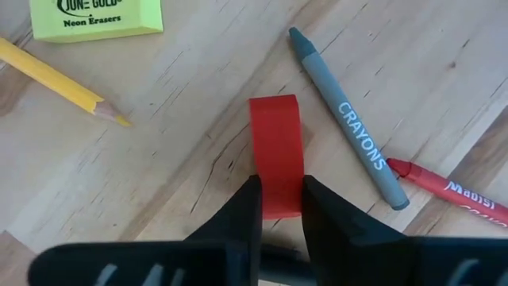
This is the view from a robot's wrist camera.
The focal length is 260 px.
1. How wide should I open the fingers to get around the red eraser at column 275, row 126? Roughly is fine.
approx. 0.02 metres
